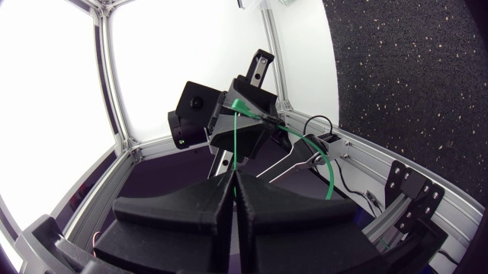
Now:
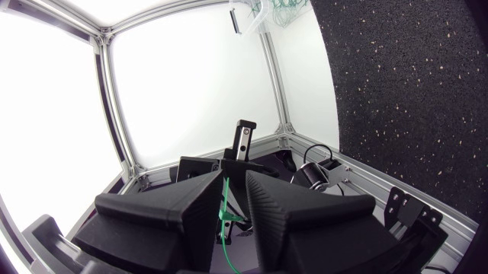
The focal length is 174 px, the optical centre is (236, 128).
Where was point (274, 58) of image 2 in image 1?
[274, 36]
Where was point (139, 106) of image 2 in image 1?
[135, 77]
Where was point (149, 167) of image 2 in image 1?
[143, 141]
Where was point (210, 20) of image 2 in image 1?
out of view
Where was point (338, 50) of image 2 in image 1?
[341, 27]
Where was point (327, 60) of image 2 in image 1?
[329, 36]
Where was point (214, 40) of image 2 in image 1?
[216, 15]
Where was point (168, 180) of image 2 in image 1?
[163, 154]
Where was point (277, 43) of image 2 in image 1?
[279, 21]
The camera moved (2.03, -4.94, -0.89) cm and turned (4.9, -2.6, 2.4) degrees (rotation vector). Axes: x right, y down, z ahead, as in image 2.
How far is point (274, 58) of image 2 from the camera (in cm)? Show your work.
Match in image 1: (274, 36)
Lens distortion: too large to triangulate
Estimated depth ~ 72.6 cm
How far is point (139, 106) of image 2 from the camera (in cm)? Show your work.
Match in image 1: (135, 77)
Lens distortion: too large to triangulate
Estimated depth ~ 69.2 cm
